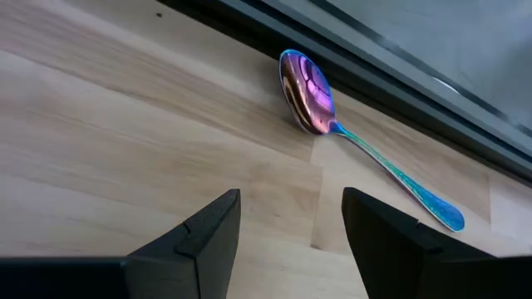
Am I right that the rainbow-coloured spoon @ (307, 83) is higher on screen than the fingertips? Yes
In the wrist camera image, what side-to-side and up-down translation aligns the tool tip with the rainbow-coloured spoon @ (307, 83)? Right by 1.0 centimetres, up by 4.1 centimetres
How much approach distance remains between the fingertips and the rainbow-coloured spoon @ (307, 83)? 4.3 centimetres
